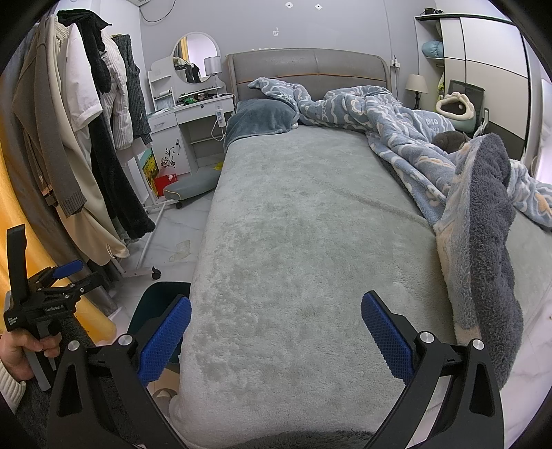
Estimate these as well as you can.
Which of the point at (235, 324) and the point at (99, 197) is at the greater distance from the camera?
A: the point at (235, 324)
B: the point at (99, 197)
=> B
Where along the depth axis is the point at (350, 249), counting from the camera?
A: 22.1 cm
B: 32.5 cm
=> B
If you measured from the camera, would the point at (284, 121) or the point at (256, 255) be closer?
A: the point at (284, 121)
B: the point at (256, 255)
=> B
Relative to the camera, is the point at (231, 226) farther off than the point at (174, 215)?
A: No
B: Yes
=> A
